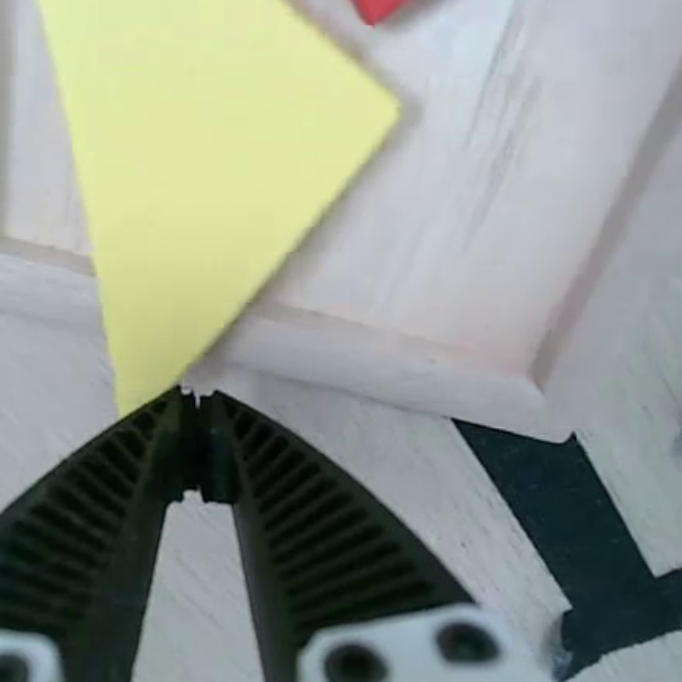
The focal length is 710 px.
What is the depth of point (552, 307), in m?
0.128
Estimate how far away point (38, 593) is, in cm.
8.4
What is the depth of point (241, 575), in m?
0.162
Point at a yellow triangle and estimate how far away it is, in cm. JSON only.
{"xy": [222, 122], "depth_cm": 11.3}
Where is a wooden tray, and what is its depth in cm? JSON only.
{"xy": [471, 281], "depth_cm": 12.6}
